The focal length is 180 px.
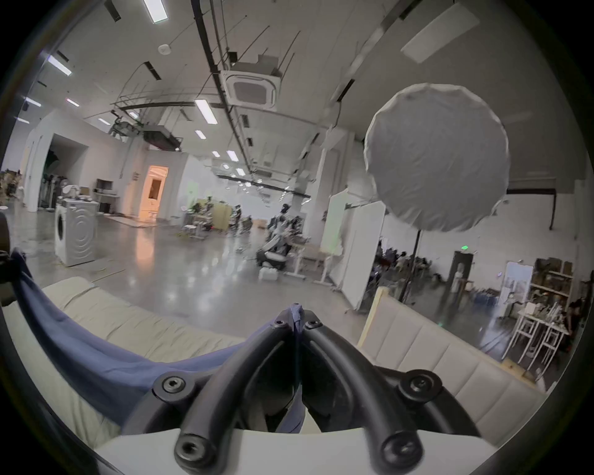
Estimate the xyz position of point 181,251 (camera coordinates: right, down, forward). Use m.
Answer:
(-2.214, 0.268, 2.877)

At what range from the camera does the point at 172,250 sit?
2771 mm

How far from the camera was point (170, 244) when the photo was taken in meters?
3.047

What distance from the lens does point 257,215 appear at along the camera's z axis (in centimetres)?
656.8

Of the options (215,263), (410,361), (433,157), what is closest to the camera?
(410,361)

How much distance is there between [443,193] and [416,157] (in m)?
0.235

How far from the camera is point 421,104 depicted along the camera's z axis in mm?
481

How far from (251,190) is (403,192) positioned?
6.296 meters

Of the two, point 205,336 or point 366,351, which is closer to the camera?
point 205,336

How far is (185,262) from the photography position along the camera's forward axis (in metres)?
2.485

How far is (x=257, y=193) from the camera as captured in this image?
6.483 meters

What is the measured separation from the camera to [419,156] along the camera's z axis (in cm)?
64.5

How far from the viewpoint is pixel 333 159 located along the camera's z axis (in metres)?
4.771

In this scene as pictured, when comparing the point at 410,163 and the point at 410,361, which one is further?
the point at 410,163

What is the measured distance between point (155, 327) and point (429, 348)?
117.8cm

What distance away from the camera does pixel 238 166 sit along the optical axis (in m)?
6.446

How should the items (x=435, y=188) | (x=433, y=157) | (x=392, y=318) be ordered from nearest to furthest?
1. (x=433, y=157)
2. (x=435, y=188)
3. (x=392, y=318)

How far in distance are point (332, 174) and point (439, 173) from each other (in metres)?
4.437

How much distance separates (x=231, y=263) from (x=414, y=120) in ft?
10.642

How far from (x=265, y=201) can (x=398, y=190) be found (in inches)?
240.57

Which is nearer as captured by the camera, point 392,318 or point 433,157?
point 433,157

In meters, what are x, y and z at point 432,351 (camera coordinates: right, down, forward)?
(0.537, 0.449, 0.460)

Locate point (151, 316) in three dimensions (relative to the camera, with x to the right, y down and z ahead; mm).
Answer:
(-708, 383, 598)
